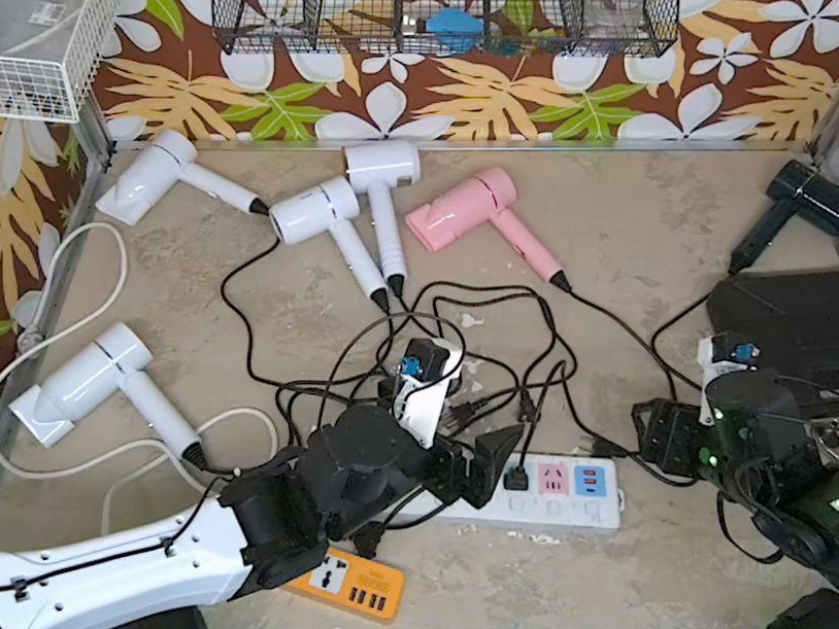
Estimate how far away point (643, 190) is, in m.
1.176
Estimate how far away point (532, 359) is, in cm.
98.8
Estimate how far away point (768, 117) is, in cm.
122.2
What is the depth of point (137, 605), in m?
0.507
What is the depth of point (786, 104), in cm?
121.1
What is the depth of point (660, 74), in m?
1.174
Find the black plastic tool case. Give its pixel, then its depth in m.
(832, 343), 0.942 m
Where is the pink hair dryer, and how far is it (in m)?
(482, 200), 1.094 m
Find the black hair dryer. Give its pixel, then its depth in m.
(799, 186), 1.110 m
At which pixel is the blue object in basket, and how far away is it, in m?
(460, 30), 0.957 m
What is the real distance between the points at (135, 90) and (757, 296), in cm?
96.1
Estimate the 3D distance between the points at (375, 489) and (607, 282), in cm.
57.5
